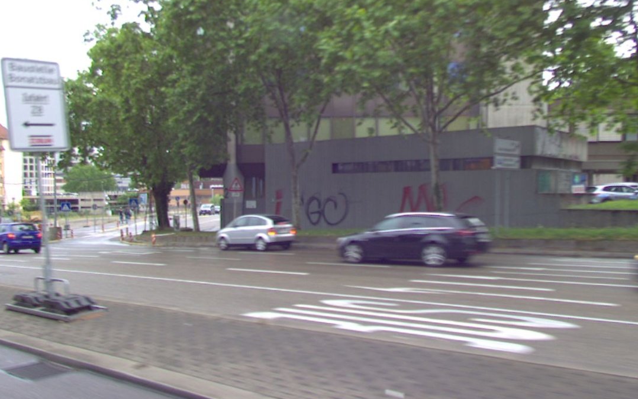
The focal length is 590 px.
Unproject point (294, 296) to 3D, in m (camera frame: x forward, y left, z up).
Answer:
(10.14, 0.42, -1.63)

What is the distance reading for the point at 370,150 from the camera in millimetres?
32731

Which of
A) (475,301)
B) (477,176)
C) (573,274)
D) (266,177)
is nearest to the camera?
(475,301)

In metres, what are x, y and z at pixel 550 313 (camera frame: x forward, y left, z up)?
(7.97, -3.15, -1.51)

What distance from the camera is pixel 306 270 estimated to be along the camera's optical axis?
15.5 m

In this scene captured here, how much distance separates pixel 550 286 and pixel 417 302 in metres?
3.60

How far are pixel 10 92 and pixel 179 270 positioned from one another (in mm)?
9602

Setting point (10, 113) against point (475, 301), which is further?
point (475, 301)

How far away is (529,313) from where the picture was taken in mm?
8061

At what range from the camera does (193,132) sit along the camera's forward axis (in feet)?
97.8

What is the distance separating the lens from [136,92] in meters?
28.8

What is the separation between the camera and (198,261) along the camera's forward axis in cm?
2099

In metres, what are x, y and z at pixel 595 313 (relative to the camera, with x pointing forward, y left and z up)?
(7.89, -3.73, -1.50)

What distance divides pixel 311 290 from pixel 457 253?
574cm

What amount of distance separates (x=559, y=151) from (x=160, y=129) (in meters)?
22.5

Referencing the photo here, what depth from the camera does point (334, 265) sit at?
17576mm

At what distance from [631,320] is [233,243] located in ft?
64.9

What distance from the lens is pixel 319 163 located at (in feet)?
115

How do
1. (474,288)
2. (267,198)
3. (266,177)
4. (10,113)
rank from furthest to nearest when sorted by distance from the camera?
(266,177), (267,198), (474,288), (10,113)

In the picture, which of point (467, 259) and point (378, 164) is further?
point (378, 164)

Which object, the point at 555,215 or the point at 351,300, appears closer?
the point at 351,300

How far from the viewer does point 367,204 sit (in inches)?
1297

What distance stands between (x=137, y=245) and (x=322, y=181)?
43.9 ft
